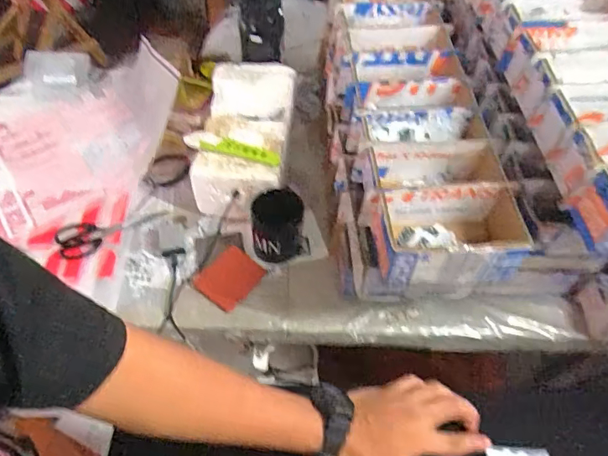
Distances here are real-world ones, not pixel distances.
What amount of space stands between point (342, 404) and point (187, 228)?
0.449 m

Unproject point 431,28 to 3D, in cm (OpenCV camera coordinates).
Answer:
(20.8, -32.7, 79.0)

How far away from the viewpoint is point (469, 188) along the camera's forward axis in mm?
582

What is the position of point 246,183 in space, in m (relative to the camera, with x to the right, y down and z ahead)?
(-0.090, -0.069, 0.742)

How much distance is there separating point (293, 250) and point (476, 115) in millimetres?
343

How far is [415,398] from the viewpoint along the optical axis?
480 mm

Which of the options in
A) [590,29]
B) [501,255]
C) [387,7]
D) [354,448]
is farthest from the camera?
[387,7]

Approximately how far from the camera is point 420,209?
0.606 m

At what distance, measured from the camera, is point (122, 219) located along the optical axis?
81.4 centimetres

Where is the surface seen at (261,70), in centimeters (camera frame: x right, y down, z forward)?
(-7.5, -27.2, 82.0)

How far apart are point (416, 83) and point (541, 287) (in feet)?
1.187

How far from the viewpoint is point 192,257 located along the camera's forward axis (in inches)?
30.61

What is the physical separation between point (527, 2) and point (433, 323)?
1.568 ft

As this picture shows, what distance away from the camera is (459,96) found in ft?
2.268

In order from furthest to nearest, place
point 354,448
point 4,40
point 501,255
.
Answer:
1. point 4,40
2. point 501,255
3. point 354,448

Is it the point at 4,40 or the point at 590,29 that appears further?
the point at 4,40

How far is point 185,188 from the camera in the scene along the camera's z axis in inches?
33.39

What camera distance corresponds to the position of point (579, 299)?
29.34 inches

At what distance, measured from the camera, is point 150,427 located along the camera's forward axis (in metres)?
0.364

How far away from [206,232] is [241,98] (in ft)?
0.806

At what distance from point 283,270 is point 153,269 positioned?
209mm

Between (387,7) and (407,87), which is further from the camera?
(387,7)

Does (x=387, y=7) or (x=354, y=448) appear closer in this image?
(x=354, y=448)
